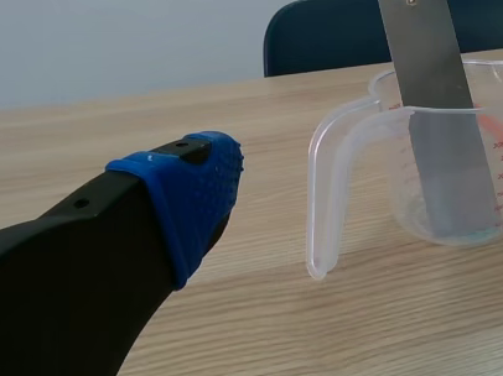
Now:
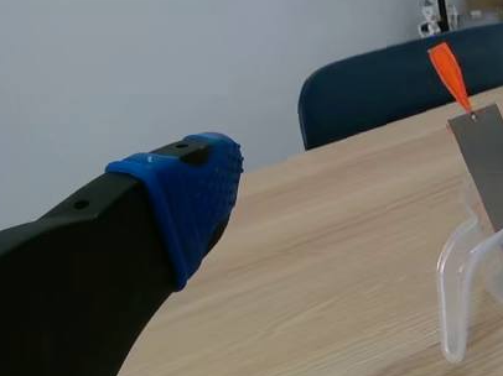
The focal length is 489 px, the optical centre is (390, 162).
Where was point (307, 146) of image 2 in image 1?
[267, 74]
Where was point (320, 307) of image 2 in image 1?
hidden
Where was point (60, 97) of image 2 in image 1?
[41, 9]
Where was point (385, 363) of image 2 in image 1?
[239, 271]
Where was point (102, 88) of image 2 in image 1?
[87, 9]
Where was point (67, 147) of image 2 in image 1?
[40, 64]
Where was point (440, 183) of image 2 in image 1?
hidden
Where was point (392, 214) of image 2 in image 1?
hidden
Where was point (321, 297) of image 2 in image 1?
hidden
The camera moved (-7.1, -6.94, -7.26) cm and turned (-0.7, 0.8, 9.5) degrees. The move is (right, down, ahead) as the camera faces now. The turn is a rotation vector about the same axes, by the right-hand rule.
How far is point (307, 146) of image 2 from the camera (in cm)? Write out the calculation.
Match in image 1: (267, 74)
Lens distortion: small
Corrected for the turn = (267, 74) rotated by (0.7, -0.8, -9.5) degrees = (246, 90)
Disparity in x = 246 - 307 = -61 px
Pixels from centre = 246 - 390 = -144 px
Depth = (focal length * move right - pixels from centre * move ahead) / disparity = (489 * (-7.1) - (-144) * (-7.26)) / (-61) = (-3471.9 - 1045.44) / (-61) = -4517.34 / (-61) = 74.1 cm
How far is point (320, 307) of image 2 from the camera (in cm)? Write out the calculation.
Match in image 1: hidden, so can't triangulate
Estimated depth ≈ 39.5 cm
